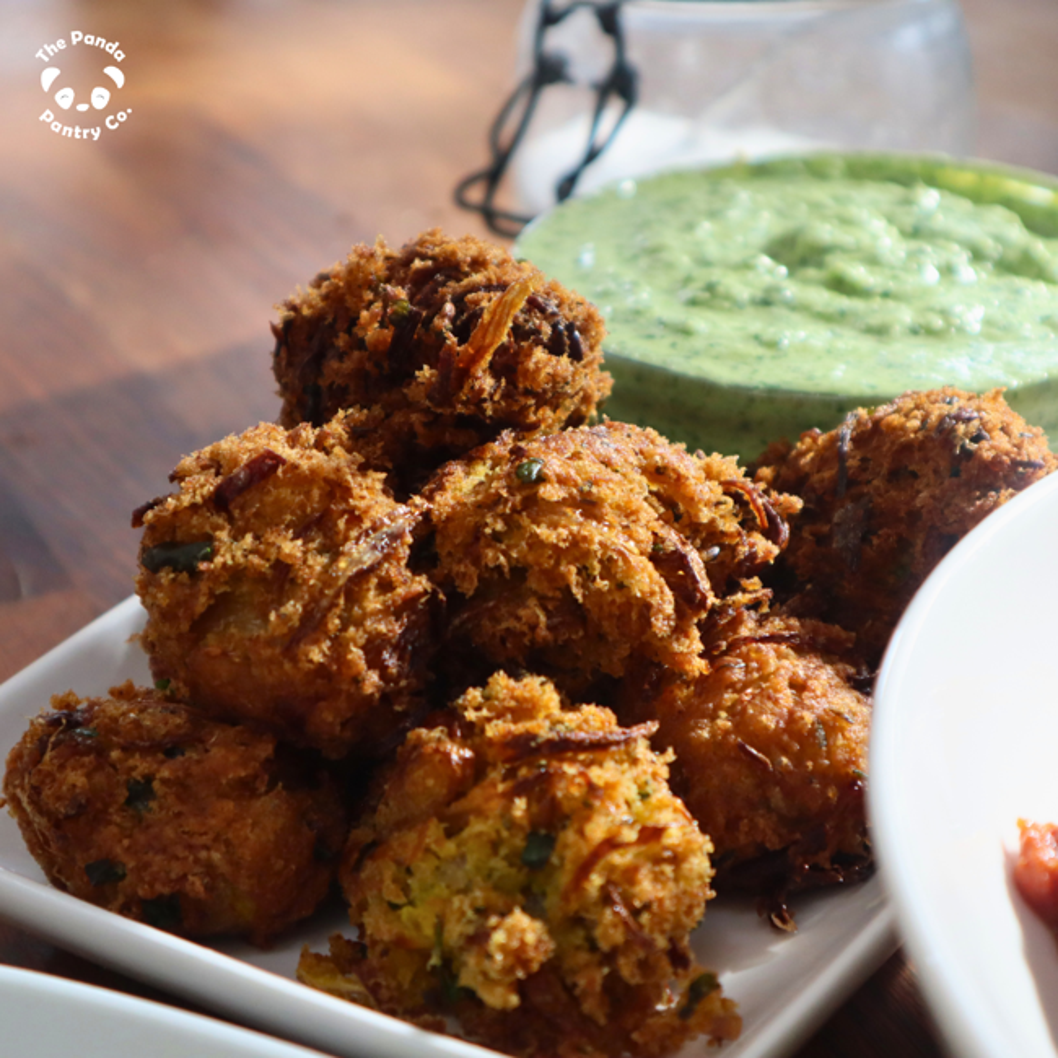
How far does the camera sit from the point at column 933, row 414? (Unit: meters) 0.262 m
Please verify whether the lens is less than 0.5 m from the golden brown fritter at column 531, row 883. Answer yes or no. yes
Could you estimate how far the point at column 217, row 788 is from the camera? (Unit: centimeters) 24.3 cm
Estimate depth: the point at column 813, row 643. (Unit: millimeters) 257 mm
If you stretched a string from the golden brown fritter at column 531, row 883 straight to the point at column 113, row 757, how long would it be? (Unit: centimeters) 5.9 cm
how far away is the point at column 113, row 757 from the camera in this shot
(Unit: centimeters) 24.5 cm
